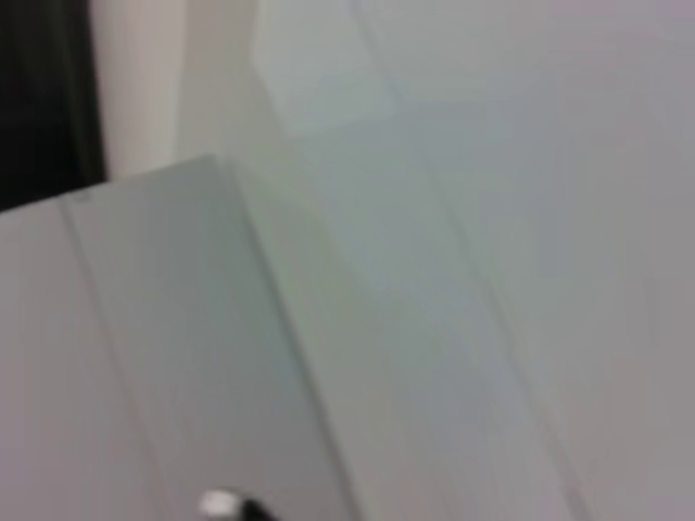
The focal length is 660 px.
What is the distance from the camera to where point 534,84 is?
1.825 ft

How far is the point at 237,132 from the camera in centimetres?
144.0

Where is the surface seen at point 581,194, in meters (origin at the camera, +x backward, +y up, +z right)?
(-0.546, 0.056, 0.187)

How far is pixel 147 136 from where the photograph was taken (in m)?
2.526

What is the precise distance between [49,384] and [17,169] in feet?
9.745

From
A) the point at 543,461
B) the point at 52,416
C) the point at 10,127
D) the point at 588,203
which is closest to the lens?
the point at 588,203

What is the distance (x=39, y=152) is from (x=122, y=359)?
2968 millimetres

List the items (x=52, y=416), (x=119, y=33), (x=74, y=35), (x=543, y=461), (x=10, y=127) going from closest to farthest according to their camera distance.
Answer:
(x=543, y=461)
(x=52, y=416)
(x=119, y=33)
(x=74, y=35)
(x=10, y=127)

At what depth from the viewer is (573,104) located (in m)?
0.523

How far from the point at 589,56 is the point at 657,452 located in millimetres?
328

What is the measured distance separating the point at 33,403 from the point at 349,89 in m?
0.988

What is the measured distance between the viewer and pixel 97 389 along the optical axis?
1.408 metres

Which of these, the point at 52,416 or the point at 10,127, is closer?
the point at 52,416

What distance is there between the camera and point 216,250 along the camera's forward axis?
59.41 inches

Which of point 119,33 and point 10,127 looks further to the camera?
point 10,127

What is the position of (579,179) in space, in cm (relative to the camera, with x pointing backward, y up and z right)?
(-54.2, 6.8, 18.4)

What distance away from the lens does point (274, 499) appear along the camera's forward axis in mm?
1401

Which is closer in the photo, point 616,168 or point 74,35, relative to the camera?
point 616,168

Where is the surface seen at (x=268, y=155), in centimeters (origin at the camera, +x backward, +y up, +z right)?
(-128.8, 21.0, -16.9)

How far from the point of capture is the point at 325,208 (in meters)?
1.094

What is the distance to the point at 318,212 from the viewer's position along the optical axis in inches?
44.41

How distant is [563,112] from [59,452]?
1.250 m

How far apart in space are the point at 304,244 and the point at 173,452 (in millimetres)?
538
